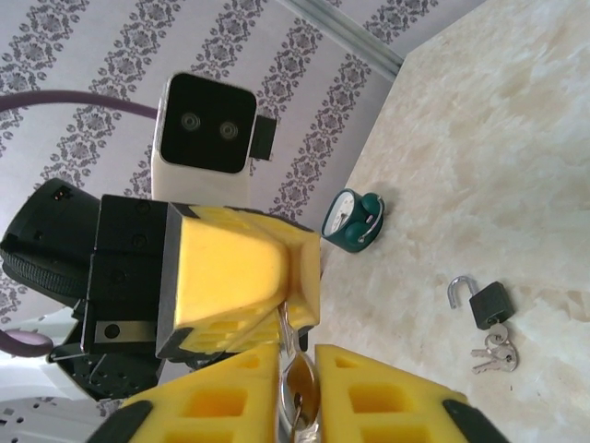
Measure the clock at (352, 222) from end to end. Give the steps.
Real span ≈ 8.8 cm
Opposite edges: (341, 249), (366, 194)
Apparent span = √((366 - 341)² + (249 - 194)²) = 60 px
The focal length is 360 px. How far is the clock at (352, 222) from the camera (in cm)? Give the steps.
Depth = focal length · real span / apparent span = 360 · 8.8 / 60 = 52.8 cm
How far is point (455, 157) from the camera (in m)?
0.446
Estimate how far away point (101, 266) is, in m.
0.149
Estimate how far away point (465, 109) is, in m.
0.475
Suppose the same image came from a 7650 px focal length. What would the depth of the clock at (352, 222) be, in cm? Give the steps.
Depth = focal length · real span / apparent span = 7650 · 8.8 / 60 = 1122.0 cm
